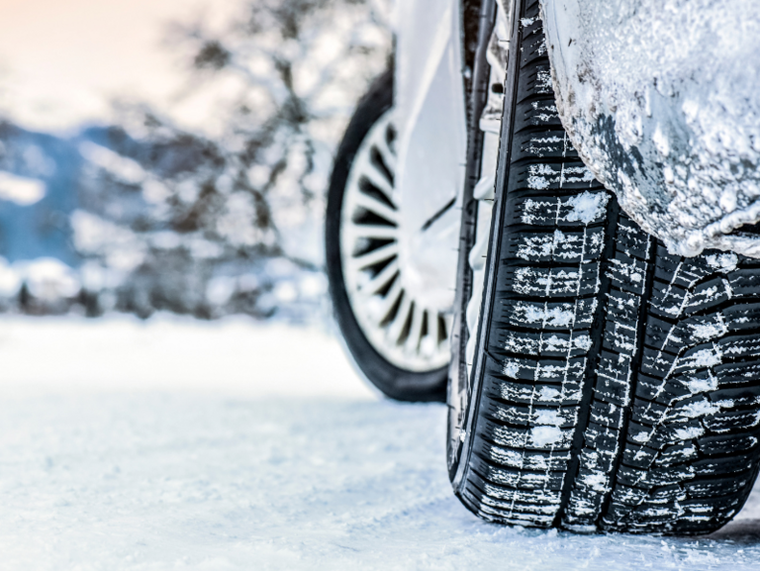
depth of the winter tire at (376, 267)
[A] 37 cm
[B] 102 cm
[C] 62 cm
[D] 169 cm
-> [D] 169 cm
